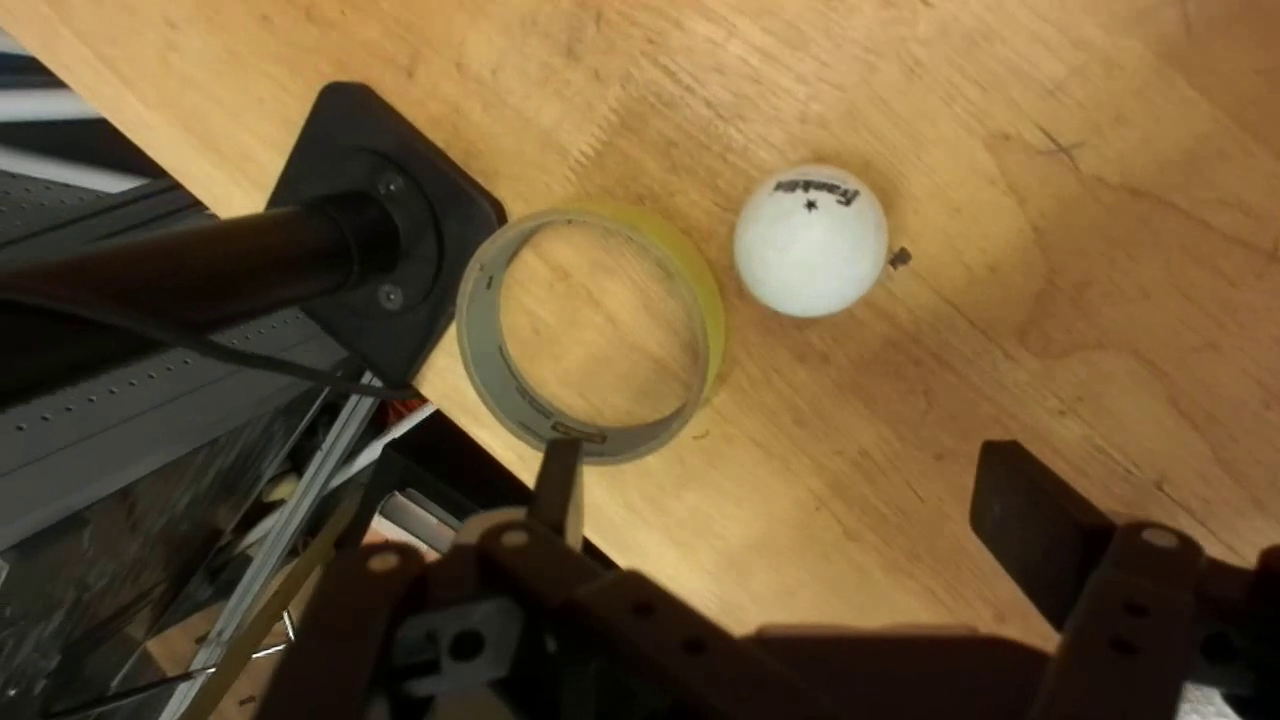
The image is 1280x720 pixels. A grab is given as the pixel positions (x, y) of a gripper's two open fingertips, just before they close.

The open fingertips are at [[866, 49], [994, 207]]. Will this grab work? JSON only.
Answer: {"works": false, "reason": "misses"}

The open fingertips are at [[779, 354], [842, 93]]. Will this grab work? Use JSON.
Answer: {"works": true}

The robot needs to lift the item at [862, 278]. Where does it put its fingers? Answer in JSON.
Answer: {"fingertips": [[713, 192], [916, 277]]}

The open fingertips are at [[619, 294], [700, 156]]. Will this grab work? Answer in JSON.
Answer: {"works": true}

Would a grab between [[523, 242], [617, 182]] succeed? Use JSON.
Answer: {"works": false, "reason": "finger_hits_object"}

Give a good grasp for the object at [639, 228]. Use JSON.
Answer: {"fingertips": [[539, 450], [756, 337]]}

